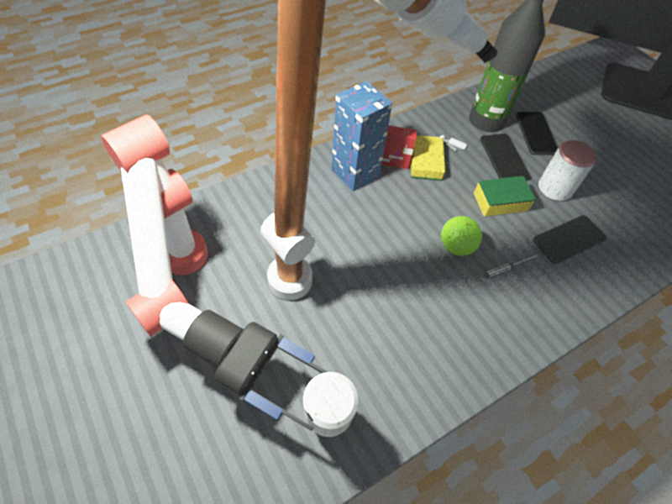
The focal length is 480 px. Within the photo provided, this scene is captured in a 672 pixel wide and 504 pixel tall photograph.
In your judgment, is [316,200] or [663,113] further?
[663,113]

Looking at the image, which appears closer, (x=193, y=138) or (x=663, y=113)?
(x=663, y=113)

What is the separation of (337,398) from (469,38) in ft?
1.595

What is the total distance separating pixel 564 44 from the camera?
8.021ft

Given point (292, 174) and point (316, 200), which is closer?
point (292, 174)

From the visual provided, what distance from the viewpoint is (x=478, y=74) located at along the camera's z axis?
7.445 feet

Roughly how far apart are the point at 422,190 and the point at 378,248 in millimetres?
183

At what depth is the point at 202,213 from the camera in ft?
3.142

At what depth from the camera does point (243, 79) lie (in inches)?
85.02

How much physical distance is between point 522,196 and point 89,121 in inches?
68.86

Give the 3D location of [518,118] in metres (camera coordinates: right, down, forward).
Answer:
(0.438, -0.321, 1.155)

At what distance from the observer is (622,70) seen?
1.280 metres

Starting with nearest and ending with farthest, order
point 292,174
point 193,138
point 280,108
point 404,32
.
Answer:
1. point 280,108
2. point 292,174
3. point 193,138
4. point 404,32

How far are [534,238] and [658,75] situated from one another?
0.602m

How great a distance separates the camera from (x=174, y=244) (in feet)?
2.699

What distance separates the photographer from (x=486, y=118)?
1.103 m

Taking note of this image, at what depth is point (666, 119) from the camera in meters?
1.192

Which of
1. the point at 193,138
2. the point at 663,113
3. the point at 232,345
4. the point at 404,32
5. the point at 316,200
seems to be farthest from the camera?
the point at 404,32

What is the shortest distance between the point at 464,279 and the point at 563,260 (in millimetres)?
207

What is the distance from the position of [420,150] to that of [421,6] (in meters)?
0.504

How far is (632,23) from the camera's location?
1.135m

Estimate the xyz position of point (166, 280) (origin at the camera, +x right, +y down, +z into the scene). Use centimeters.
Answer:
(-25.1, 4.3, 71.3)

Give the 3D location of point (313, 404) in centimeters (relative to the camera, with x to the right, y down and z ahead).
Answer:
(-2.9, 19.6, 61.8)
